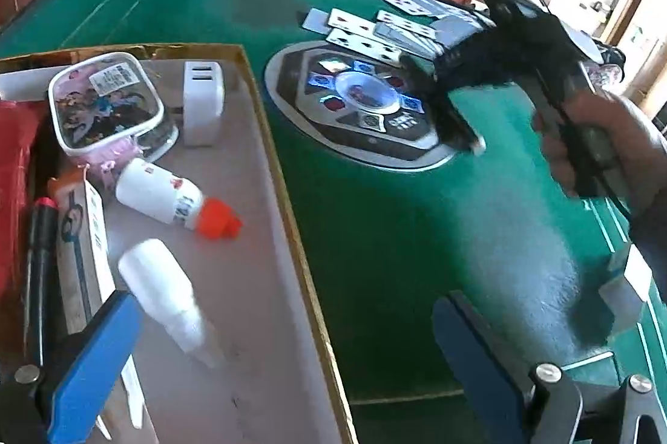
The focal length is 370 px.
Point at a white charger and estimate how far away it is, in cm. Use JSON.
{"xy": [201, 101], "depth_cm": 21.6}
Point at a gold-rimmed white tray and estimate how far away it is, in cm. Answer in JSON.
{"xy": [241, 434], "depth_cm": 13.9}
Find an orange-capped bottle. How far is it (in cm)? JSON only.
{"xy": [174, 198], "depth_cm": 18.7}
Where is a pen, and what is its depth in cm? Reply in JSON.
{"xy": [38, 265], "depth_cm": 14.4}
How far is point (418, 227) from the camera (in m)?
0.244
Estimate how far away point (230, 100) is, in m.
0.273
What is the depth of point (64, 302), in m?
0.141
